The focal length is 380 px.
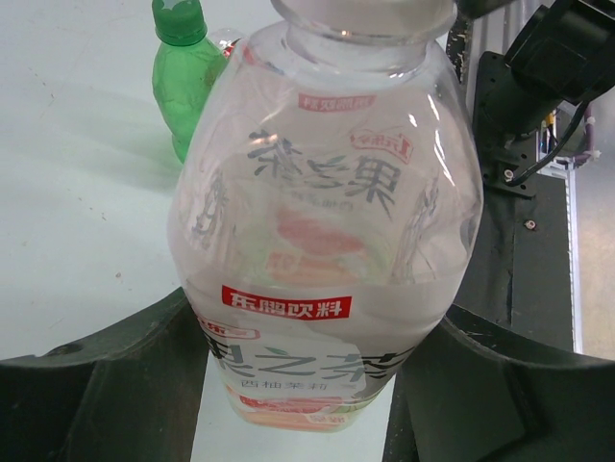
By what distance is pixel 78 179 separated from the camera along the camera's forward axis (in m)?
0.35

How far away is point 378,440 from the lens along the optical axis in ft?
0.95

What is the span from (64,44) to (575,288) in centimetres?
58.8

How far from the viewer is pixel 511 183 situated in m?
0.39

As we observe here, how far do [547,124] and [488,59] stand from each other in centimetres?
10.9

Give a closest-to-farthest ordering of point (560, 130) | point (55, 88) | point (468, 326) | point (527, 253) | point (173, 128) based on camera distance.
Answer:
point (468, 326), point (173, 128), point (527, 253), point (55, 88), point (560, 130)

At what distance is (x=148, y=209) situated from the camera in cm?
34.4

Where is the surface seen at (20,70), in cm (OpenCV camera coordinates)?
(-30.5, -17.1, 39.1)

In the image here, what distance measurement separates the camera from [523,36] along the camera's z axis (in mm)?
324

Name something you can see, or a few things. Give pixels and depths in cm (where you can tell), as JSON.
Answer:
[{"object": "small green bottle", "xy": [183, 87], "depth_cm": 26.3}, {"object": "wide clear bottle", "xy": [327, 221]}, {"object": "green cap", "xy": [180, 19], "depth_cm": 22.9}]

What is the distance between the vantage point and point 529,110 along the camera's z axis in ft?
1.22

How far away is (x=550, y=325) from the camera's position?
33.4 centimetres

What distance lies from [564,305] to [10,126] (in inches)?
21.89

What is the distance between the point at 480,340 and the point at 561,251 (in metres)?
0.35

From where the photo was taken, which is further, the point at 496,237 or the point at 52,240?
the point at 496,237

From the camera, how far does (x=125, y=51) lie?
16.37 inches

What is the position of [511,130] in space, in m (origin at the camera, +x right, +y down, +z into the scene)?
(0.216, -0.111, 0.400)

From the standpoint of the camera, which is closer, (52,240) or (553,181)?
(52,240)
